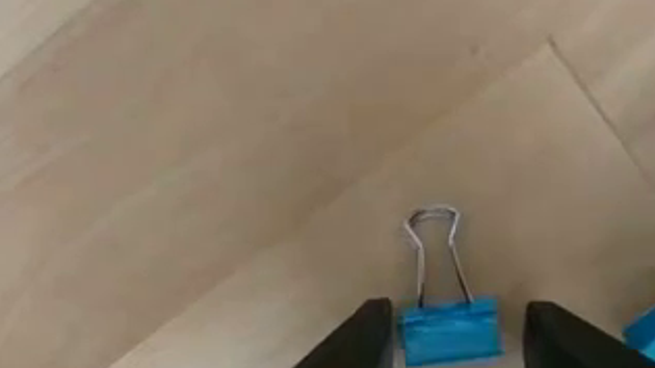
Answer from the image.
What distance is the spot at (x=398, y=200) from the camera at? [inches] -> 4.2 in
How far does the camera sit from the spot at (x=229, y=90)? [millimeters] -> 107 mm
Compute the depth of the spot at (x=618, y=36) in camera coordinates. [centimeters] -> 10.0 cm
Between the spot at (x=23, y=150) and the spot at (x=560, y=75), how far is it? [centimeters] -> 8.6 cm
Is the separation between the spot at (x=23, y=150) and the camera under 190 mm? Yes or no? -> yes
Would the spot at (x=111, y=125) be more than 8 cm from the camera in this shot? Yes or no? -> yes
